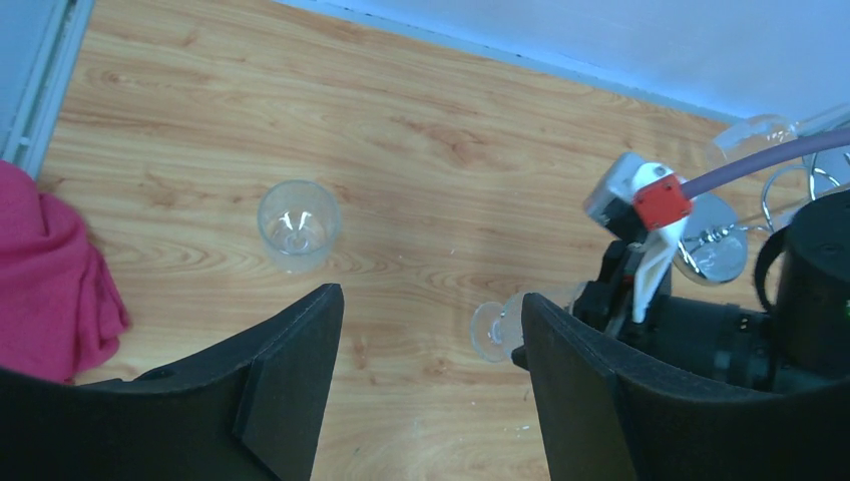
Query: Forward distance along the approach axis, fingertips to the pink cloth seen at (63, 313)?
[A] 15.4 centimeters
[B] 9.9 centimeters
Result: [B]
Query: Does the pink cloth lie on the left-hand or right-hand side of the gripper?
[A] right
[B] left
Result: [B]
